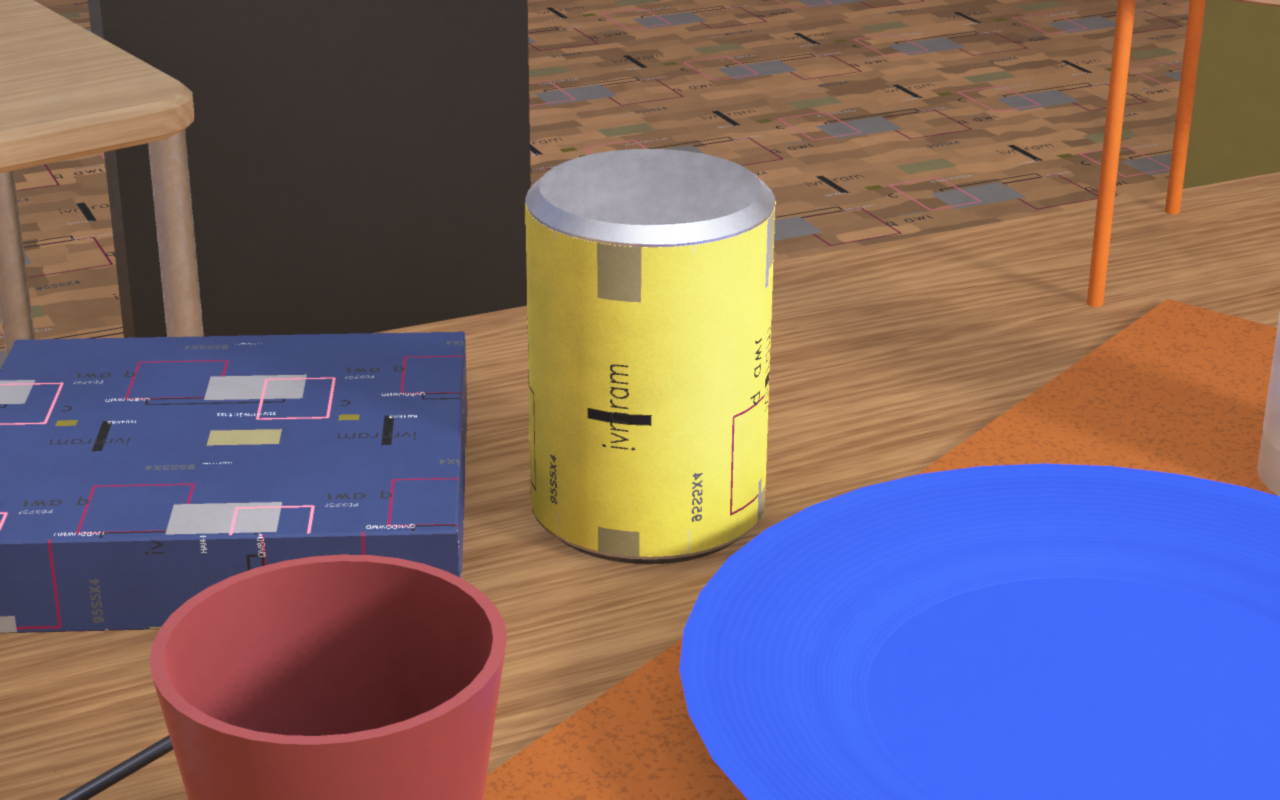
<question>Work out whether pixel x=797, y=458 or the can at x=649, y=352 is the more distant one.</question>
<answer>pixel x=797, y=458</answer>
<question>Give an estimate of the distance between the can at x=649, y=352 and the box at x=219, y=465.</question>
<answer>136 mm</answer>
<question>Looking at this photo, would you say pixel x=528, y=138 is nearer to the camera than pixel x=806, y=510?</question>
<answer>no</answer>
<question>Who is nearer to the camera, pixel x=30, y=588 or pixel x=780, y=340?</question>
<answer>pixel x=30, y=588</answer>
